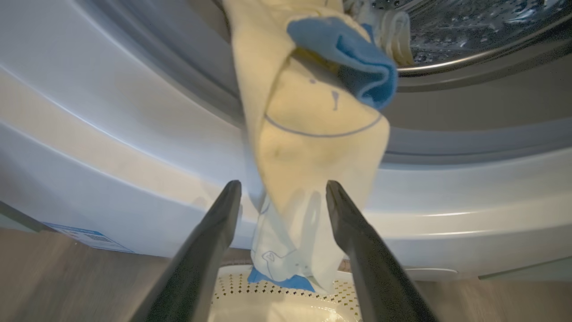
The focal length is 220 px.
> How far would I have to move to get from the washing machine at pixel <111, 147> to the point at <514, 292> in a straight line? Answer in cm.
74.1
> Which has more distance from the camera: the point at <145, 85> or the washing machine at pixel <111, 147>?
washing machine at pixel <111, 147>
> How much further from the lens than the point at <166, 175> is the point at <514, 292>? Answer in cm.
29.1
> How far back from the lens is the point at <497, 307>? Answer in cm.
40.9
> The point at <480, 134> — depth? Answer in cm.
11.2
